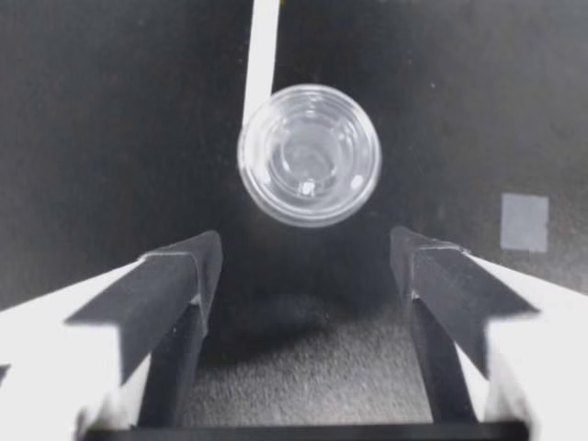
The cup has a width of five centimetres.
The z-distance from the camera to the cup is twenty-one centimetres.
